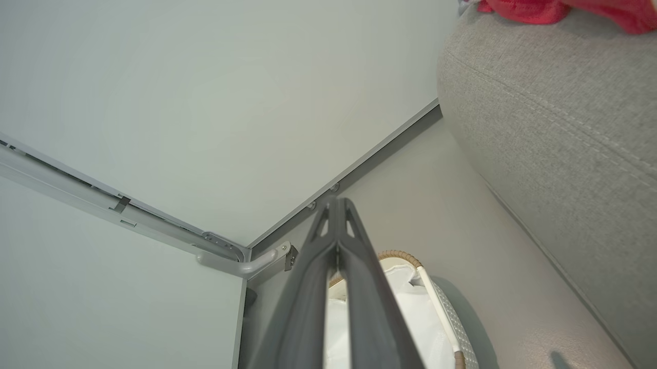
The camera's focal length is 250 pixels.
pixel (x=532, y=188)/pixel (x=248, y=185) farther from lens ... pixel (x=248, y=185)
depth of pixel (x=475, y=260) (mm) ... 471
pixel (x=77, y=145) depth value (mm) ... 610
